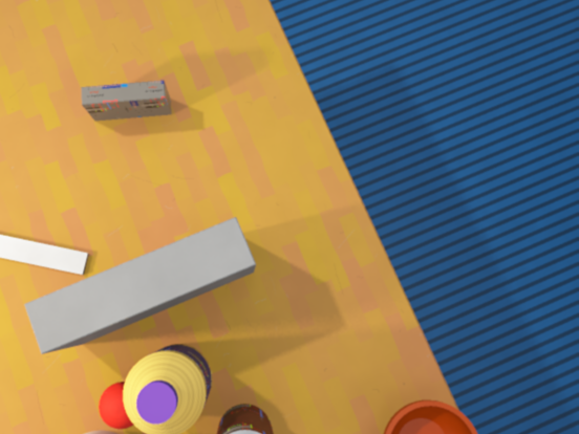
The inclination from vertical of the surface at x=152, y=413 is 90°.
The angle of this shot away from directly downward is 9°.
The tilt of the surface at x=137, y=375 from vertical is 35°.
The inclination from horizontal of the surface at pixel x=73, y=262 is 0°.
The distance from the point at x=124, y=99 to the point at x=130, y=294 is 205 millimeters.
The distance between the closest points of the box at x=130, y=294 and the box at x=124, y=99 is 146 millimeters.
